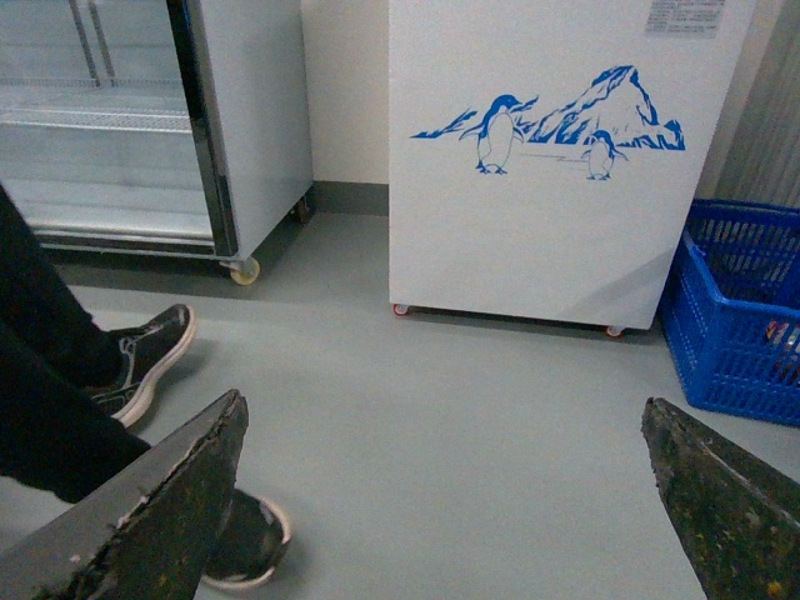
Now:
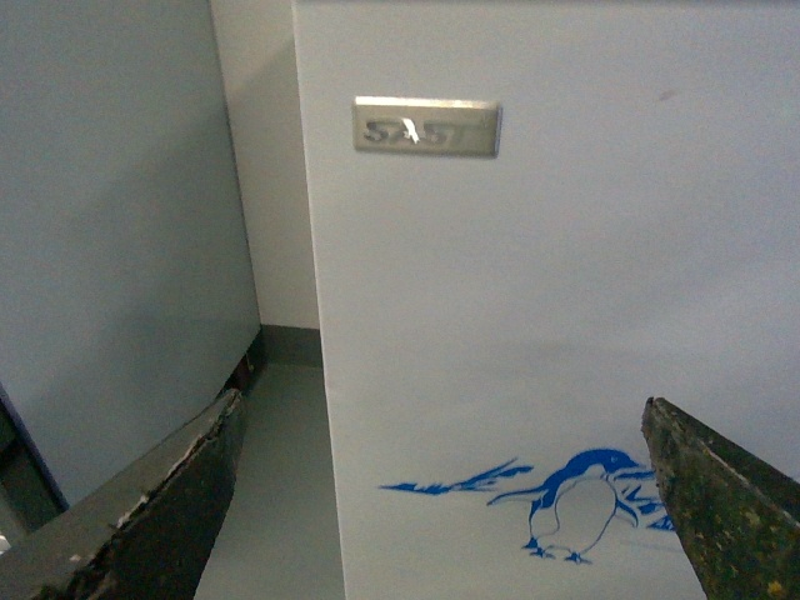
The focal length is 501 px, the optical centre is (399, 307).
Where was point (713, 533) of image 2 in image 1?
on the gripper
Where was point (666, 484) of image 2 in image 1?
on the gripper
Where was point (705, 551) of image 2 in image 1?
on the gripper
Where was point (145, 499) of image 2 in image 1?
on the gripper
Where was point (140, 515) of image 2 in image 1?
on the gripper
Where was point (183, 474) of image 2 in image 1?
on the gripper
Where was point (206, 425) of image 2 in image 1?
on the gripper
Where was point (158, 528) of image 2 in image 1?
on the gripper
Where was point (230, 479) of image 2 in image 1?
on the gripper
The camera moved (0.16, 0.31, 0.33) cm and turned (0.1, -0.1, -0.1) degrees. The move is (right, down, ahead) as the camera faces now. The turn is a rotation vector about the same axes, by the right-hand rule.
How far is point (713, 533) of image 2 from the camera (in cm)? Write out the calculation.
In image 1: it moves with the camera, so can't triangulate
Estimated depth ≈ 8.1 cm
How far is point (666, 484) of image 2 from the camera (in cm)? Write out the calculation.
In image 1: it moves with the camera, so can't triangulate
Estimated depth ≈ 9.3 cm
